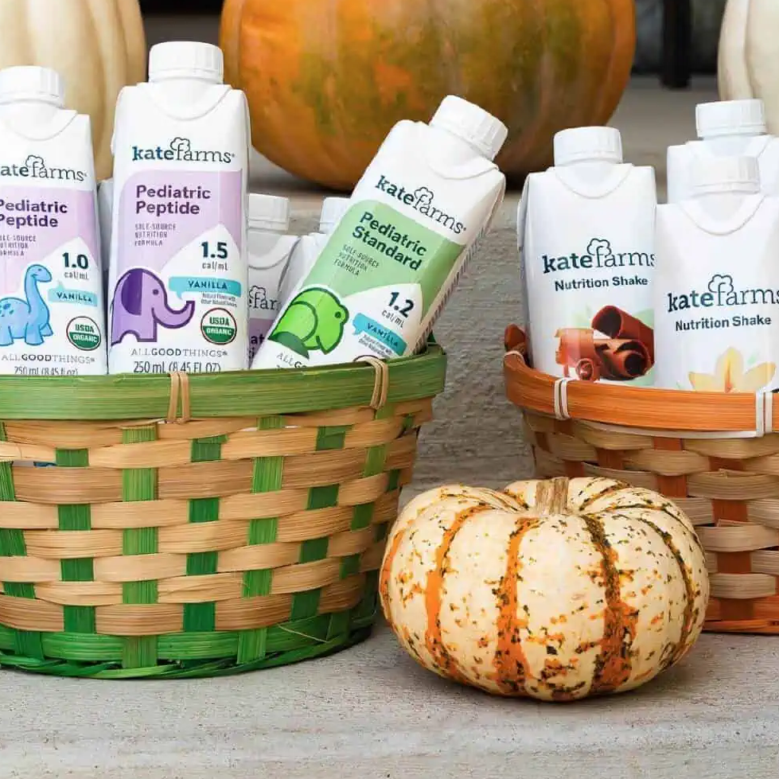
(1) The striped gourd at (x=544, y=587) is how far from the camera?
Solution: Depth: 880 millimeters.
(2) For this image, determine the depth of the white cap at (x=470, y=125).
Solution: Approximately 953 millimeters.
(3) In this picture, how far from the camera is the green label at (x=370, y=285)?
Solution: Looks like 952 millimeters.
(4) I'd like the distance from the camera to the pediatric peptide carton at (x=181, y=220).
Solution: Close to 937 millimeters.
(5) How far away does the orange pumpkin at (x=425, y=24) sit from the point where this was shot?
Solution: It's roughly 1298 millimeters from the lens.
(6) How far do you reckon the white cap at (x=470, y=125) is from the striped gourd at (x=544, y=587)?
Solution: It comes to 202 millimeters.
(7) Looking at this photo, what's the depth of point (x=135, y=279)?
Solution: Approximately 936 millimeters.
